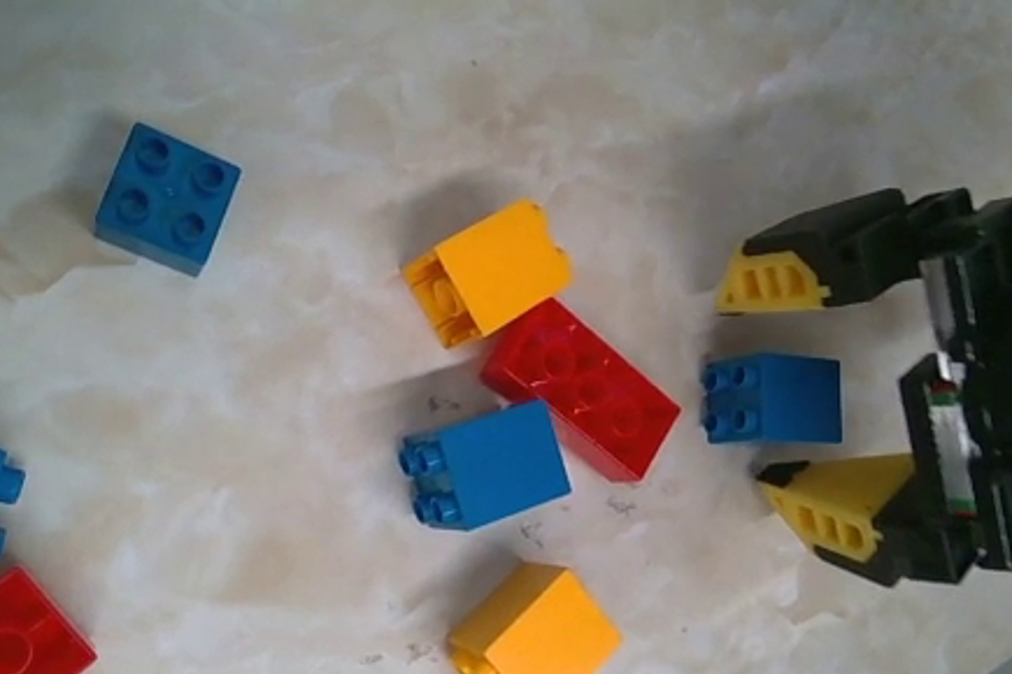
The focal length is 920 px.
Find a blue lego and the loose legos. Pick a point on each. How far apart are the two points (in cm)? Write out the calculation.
Blue lego: at (771, 398), depth ≈ 32.9 cm
Loose legos: at (487, 463), depth ≈ 27.9 cm
Offset across the image ≈ 10.4 cm
Depth offset = 32.9 - 27.9 = 5.0 cm
Distance = √(offset across the image² + depth offset²) = √(10.4² + 5.0²) = 11.5 cm
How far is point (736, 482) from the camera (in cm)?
35.8
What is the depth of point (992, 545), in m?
0.27
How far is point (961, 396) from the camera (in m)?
0.26
